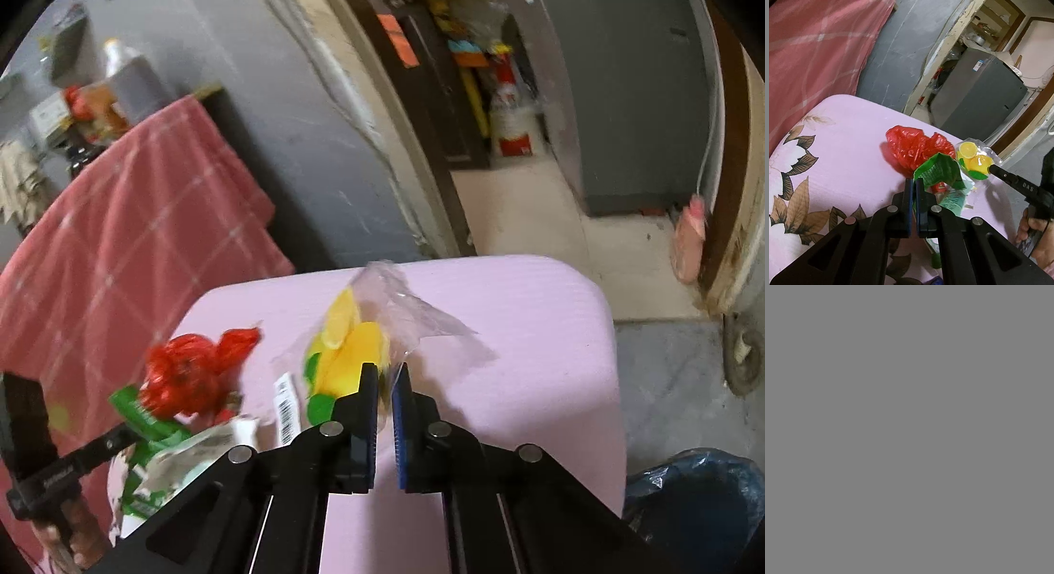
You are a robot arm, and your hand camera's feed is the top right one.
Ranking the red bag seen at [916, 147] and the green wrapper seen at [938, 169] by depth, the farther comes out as the red bag.
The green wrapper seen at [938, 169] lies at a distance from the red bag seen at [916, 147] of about four centimetres.
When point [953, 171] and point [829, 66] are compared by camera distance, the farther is point [829, 66].
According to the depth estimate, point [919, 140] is seventeen centimetres from the camera.
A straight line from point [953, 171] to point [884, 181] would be nine centimetres long.
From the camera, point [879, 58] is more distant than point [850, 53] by twenty-one centimetres.
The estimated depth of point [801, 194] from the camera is ten centimetres.
